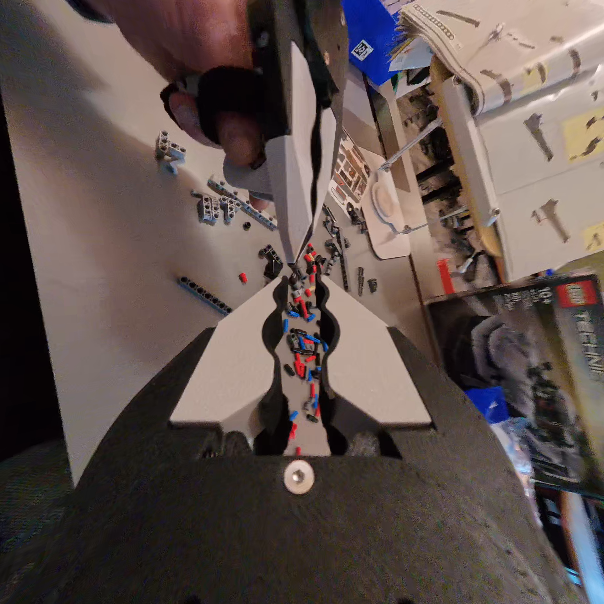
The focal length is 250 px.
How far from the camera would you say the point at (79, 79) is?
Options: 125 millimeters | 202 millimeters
202 millimeters
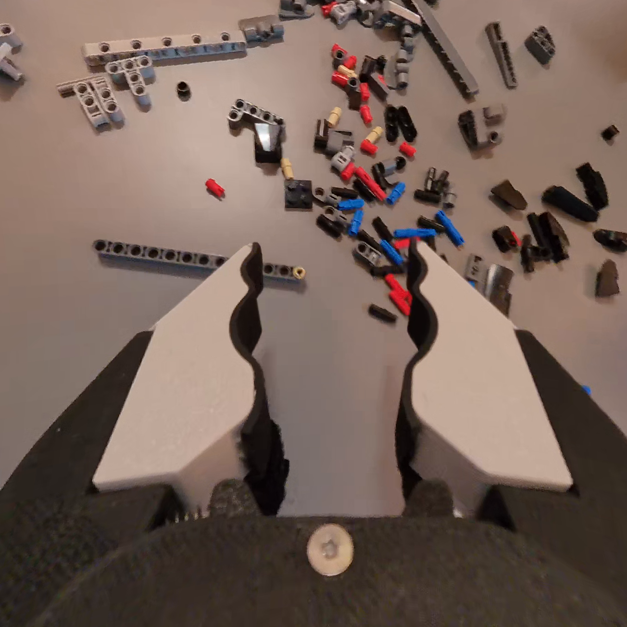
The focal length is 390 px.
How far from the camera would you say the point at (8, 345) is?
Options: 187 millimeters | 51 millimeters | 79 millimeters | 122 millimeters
187 millimeters
